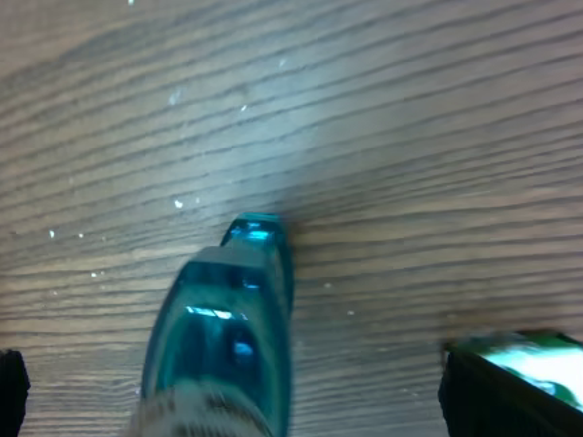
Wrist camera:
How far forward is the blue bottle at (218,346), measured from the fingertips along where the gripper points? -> I'd say 1.2 centimeters.
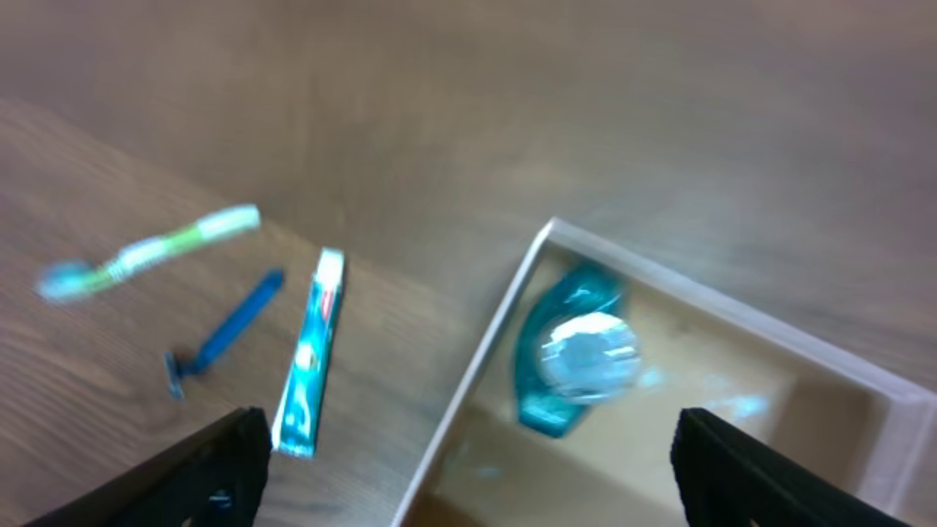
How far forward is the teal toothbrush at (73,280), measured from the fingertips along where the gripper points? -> I'd say 27.0 centimeters.
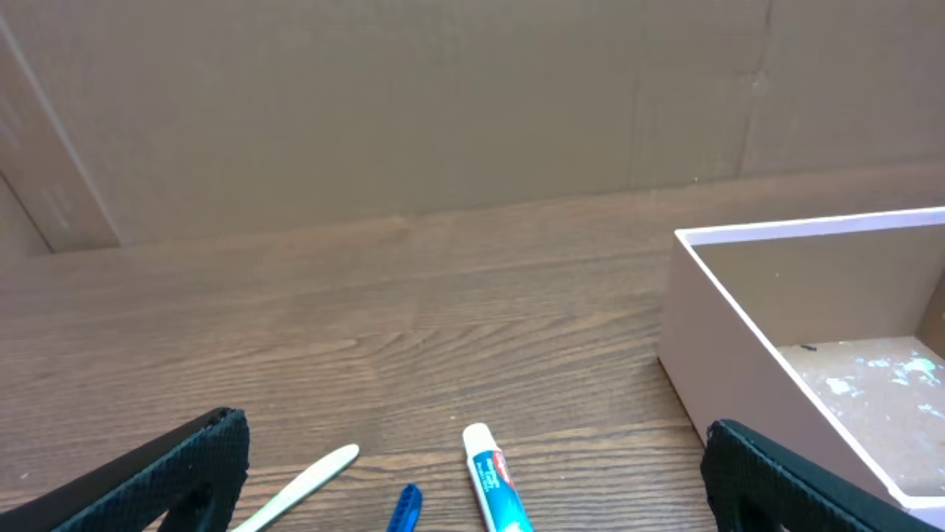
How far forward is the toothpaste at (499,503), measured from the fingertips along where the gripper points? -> I'd say 9.2 centimeters.
